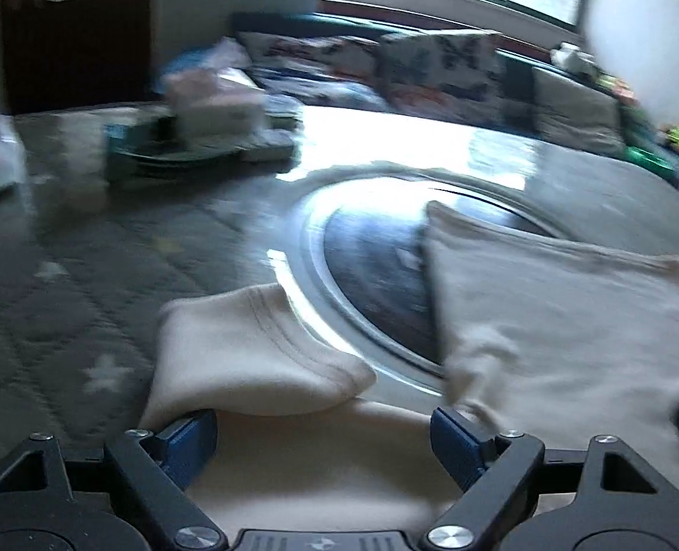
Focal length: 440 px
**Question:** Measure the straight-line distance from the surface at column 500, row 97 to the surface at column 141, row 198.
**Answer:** Around 2.087 m

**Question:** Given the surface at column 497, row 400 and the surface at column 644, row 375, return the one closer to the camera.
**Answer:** The surface at column 497, row 400

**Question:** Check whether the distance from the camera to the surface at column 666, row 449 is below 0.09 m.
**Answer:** No

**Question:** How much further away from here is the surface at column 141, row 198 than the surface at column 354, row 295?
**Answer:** Around 0.052 m

